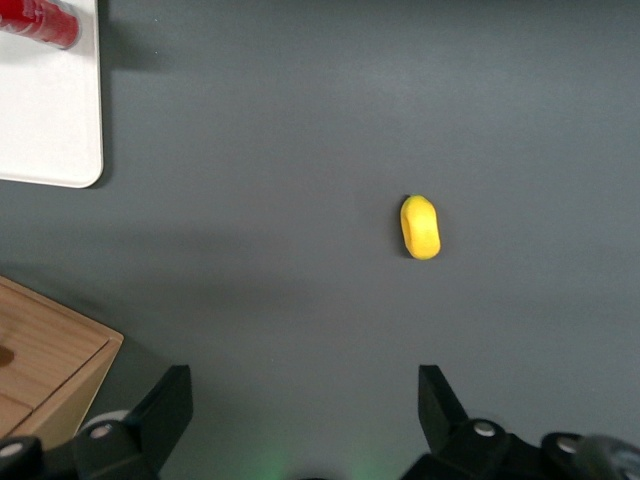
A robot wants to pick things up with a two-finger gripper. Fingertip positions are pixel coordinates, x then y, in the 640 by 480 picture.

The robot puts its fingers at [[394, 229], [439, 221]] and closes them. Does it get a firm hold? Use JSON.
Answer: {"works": true}

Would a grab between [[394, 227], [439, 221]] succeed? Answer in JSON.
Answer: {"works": true}

